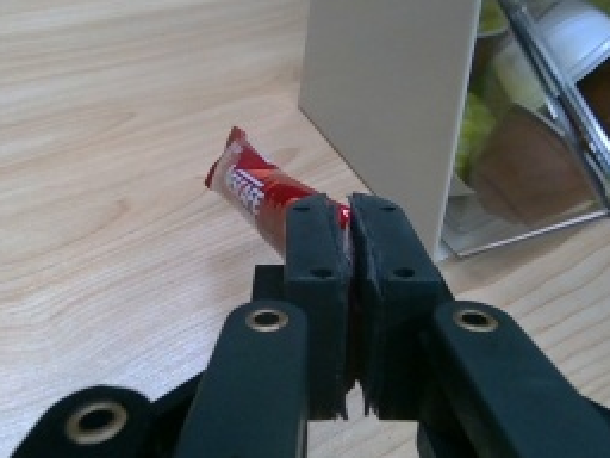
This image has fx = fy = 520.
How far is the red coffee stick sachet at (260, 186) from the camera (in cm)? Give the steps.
Actual size ≈ 1.7 cm
Edges: (241, 210), (276, 168)
Size in pixels = √((276 - 241)² + (210 - 168)²) = 55 px
Depth = focal length × actual size / size in pixels = 520 × 1.7 / 55 = 16.1 cm
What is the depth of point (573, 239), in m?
0.25
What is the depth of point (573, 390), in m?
0.06
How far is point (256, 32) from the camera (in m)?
0.35
